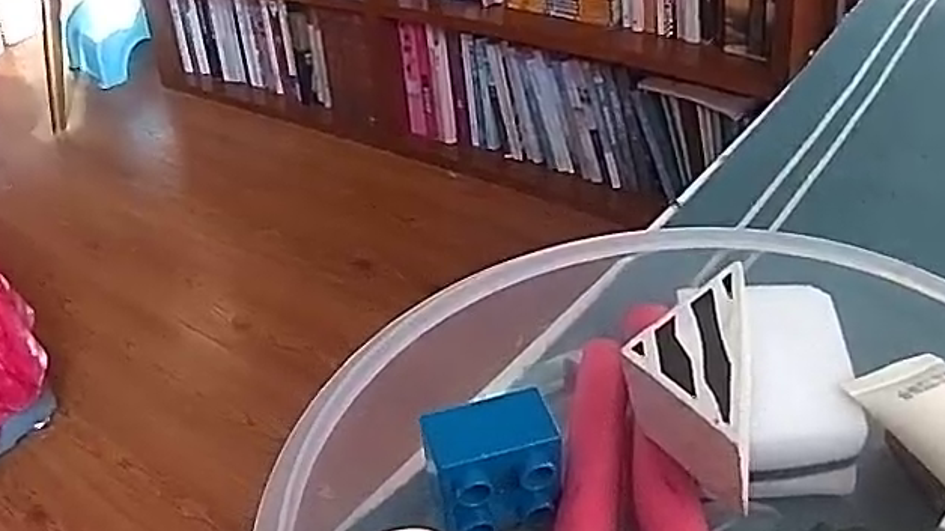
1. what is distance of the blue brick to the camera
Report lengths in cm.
21.7 cm.
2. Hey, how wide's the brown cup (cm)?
No brown cup in this image.
